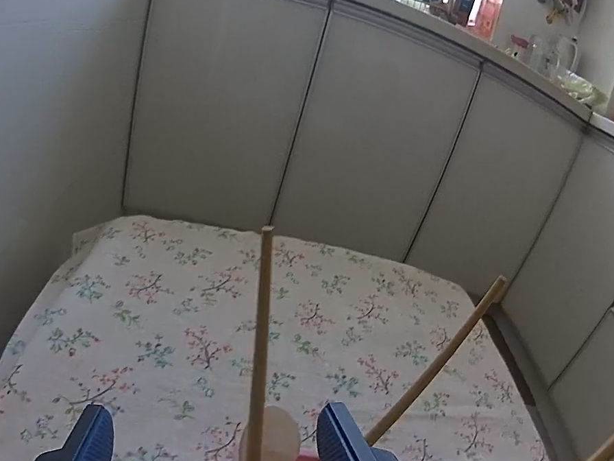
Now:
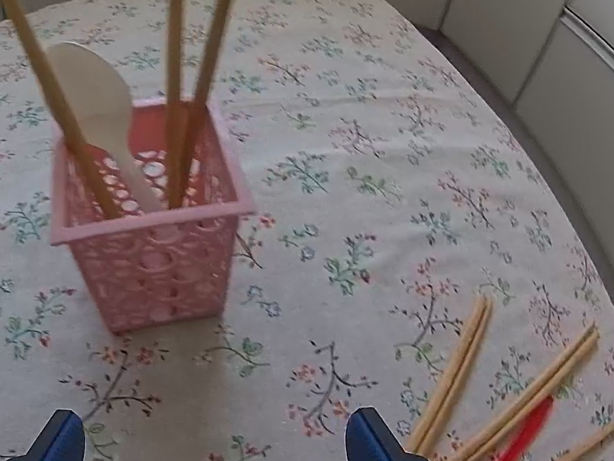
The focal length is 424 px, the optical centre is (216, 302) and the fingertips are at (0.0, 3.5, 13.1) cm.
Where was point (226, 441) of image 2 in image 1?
out of view
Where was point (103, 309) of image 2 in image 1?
out of view
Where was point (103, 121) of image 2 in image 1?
[274, 457]
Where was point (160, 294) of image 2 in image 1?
out of view
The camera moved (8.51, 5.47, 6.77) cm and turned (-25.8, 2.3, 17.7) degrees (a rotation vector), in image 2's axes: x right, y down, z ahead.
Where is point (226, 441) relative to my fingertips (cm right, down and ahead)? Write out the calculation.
Match in image 1: out of view, so can't triangulate
Depth by eye ≈ 21.6 cm
Right of the camera ≈ 0.5 cm
Down from the camera ≈ 7.3 cm
Offset = (right, down, depth) − fingertips = (0.5, 7.3, 21.6) − (0.0, 3.5, 13.1) = (0.5, 3.8, 8.5) cm
Between the fingers? no
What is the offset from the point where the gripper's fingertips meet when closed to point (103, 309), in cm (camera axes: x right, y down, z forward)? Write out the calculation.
Match in image 1: out of view, so can't triangulate
Depth by eye ≈ 21.1 cm
Right of the camera ≈ -5.8 cm
Down from the camera ≈ 0.3 cm
Offset = (right, down, depth) − fingertips = (-5.8, 0.3, 21.1) − (0.0, 3.5, 13.1) = (-5.8, -3.2, 8.0) cm
Between the fingers? no
